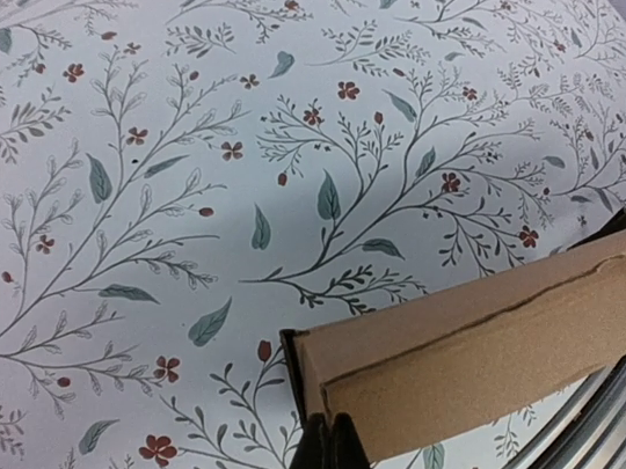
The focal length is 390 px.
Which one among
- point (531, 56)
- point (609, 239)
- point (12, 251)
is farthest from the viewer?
point (531, 56)

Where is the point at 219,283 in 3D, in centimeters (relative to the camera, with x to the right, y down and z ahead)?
(-5.1, 2.7, 21.3)

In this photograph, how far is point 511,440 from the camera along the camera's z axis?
21.6cm

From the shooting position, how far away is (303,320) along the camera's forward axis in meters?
0.22

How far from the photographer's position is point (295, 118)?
24.9cm

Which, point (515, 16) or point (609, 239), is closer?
point (609, 239)

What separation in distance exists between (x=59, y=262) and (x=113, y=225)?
4.0 centimetres

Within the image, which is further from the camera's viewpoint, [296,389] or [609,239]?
[296,389]

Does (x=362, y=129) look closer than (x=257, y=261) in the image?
No

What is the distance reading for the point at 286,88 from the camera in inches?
10.03

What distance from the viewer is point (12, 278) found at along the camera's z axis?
18.8cm

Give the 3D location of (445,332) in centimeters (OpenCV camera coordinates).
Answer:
(4.3, 3.2, 12.0)

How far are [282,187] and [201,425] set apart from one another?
14.4 cm

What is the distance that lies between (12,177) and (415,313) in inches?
9.79

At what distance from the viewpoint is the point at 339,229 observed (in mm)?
234

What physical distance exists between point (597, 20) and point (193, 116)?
54.0 centimetres

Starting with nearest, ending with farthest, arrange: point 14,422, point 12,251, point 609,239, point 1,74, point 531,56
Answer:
1. point 609,239
2. point 14,422
3. point 12,251
4. point 1,74
5. point 531,56

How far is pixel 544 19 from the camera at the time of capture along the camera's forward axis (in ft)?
1.15

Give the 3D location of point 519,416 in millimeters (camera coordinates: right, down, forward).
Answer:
(138, 123, 221)

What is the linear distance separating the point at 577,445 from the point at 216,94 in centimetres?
36.7

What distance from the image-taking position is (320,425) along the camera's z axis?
0.09 meters

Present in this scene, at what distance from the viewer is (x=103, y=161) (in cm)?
21.8

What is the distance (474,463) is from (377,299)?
0.13 metres
